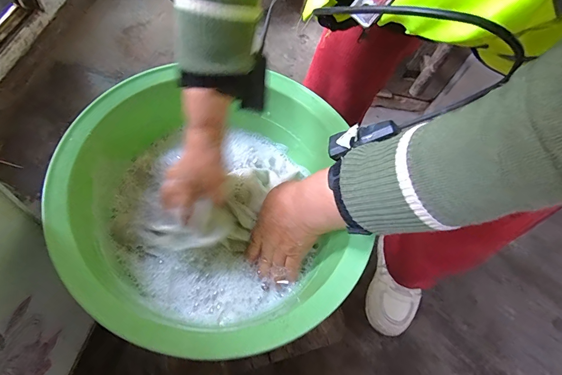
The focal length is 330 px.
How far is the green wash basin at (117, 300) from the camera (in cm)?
41.2
